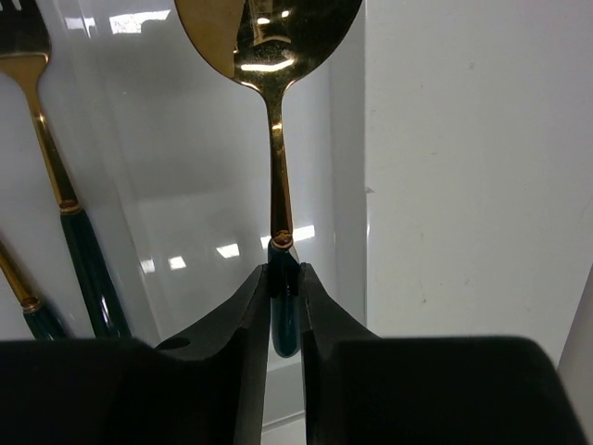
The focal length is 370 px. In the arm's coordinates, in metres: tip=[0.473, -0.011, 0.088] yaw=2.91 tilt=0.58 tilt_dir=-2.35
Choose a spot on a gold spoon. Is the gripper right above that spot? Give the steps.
Gold spoon: pixel (264, 44)
Going straight down, the gripper lands at: (285, 272)
Offset right in the image ≈ -0.008 m
Offset up in the image ≈ 0.082 m
Image right, in the arm's axes = (cos(yaw), sin(yaw)) = (cos(2.91), sin(2.91)) = (-0.973, 0.230)
Image up, in the arm's axes = (-sin(yaw), cos(yaw)) = (-0.230, -0.973)
Move = offset right · image right + offset up · image up = -0.008 · (-0.973, 0.230) + 0.082 · (-0.230, -0.973) = (-0.011, -0.082) m
Goal = tip + move = (0.473, -0.011) + (-0.011, -0.082) = (0.462, -0.093) m
Distance to move = √((-0.011)² + (-0.082)²) = 0.083 m
Lined up (within 0.02 m)? 0.083 ≥ 0.02, so no
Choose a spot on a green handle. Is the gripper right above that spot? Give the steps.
Green handle: pixel (104, 308)
Going straight down, the gripper lands at: (285, 272)
Offset right in the image ≈ -0.079 m
Offset up in the image ≈ -0.028 m
Image right, in the arm's axes = (cos(yaw), sin(yaw)) = (cos(2.91), sin(2.91)) = (-0.973, 0.230)
Image up, in the arm's axes = (-sin(yaw), cos(yaw)) = (-0.230, -0.973)
Move = offset right · image right + offset up · image up = -0.079 · (-0.973, 0.230) + (-0.028) · (-0.230, -0.973) = (0.083, 0.009) m
Goal = tip + move = (0.473, -0.011) + (0.083, 0.009) = (0.556, -0.002) m
Distance to move = √(0.083² + 0.009²) = 0.083 m
Lined up (within 0.02 m)? 0.083 ≥ 0.02, so no
